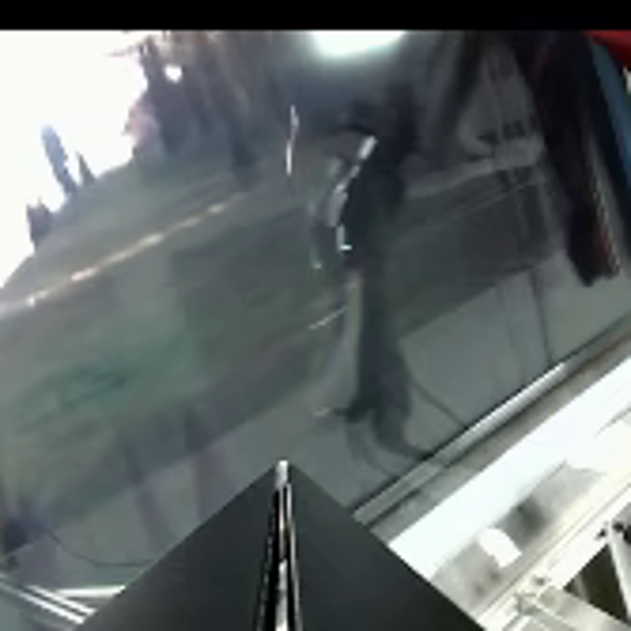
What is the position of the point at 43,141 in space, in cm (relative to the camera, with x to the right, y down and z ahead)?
(-13.6, -8.7, 45.5)

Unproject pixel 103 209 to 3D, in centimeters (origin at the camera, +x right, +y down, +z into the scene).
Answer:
(-11.1, -5.6, 47.5)

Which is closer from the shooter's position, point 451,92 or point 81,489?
point 81,489

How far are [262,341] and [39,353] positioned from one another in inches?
5.63

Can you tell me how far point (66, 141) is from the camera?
1.518 feet

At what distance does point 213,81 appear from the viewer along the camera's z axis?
1.723ft

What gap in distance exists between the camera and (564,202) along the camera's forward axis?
0.755 meters

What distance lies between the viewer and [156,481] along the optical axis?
491 mm

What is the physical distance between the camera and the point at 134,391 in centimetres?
48.4

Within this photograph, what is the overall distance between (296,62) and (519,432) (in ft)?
1.087

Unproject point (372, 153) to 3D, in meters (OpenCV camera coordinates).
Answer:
(0.037, -0.107, 0.610)

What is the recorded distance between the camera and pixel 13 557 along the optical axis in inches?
17.07

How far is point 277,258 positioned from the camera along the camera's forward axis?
21.81 inches

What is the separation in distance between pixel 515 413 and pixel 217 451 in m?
0.289

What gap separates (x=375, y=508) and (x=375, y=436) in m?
0.049

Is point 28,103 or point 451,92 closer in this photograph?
point 28,103

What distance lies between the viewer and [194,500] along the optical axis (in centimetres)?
50.7

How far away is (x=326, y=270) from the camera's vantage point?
1.905 ft

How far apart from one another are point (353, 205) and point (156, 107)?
155mm

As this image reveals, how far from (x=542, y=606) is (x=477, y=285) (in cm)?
23.7
